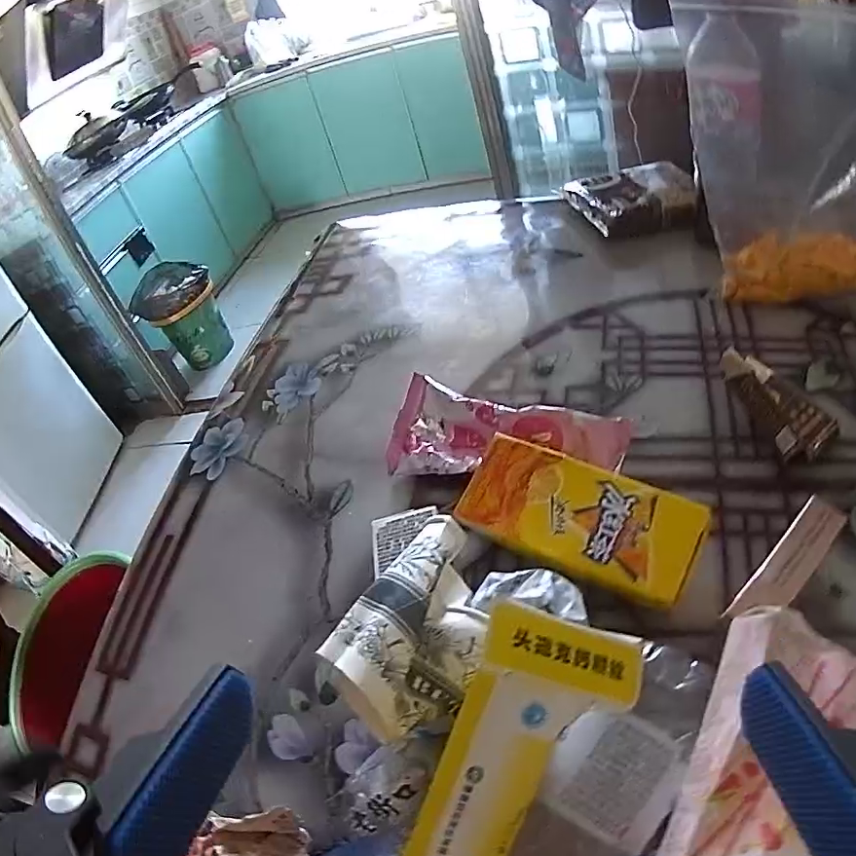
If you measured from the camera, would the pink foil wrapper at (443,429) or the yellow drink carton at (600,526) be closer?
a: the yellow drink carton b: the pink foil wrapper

a

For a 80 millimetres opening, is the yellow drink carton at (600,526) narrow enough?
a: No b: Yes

b

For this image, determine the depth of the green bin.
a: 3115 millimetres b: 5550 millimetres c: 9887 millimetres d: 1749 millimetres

d

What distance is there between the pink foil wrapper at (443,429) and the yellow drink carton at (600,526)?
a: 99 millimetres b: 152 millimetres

b

